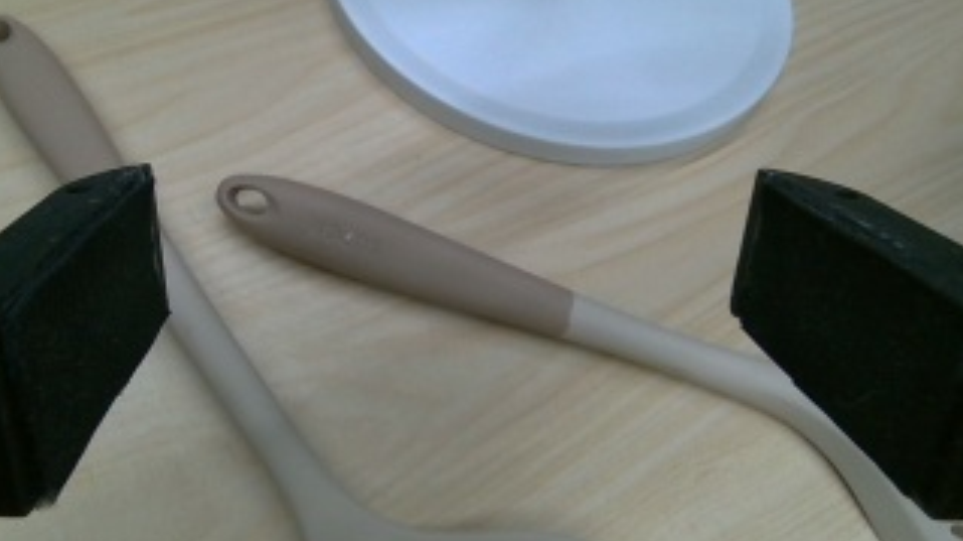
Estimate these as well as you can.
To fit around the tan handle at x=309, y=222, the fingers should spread 2.1 cm.
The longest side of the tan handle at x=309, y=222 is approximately 11.6 cm.
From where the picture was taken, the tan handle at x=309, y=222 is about 20.4 cm away.
